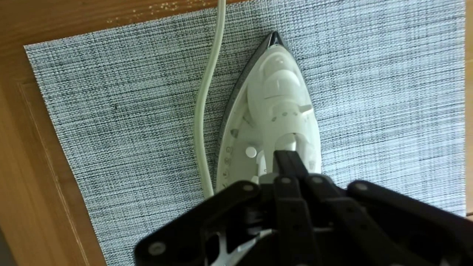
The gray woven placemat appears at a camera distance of 296 mm.
